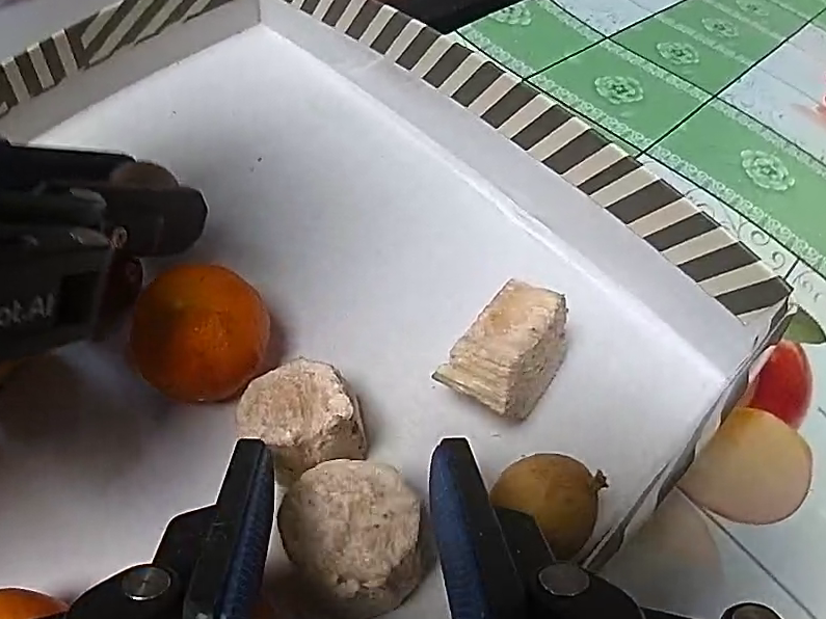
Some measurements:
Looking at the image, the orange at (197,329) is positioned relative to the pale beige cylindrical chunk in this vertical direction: up.
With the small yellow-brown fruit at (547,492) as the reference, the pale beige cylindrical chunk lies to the left in the picture.
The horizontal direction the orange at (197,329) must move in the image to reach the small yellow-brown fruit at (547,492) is right.
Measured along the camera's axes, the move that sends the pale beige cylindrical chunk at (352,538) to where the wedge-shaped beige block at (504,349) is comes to 3 centimetres right, 3 centimetres up and 2 centimetres forward.
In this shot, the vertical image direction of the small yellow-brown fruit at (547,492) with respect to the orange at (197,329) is down.
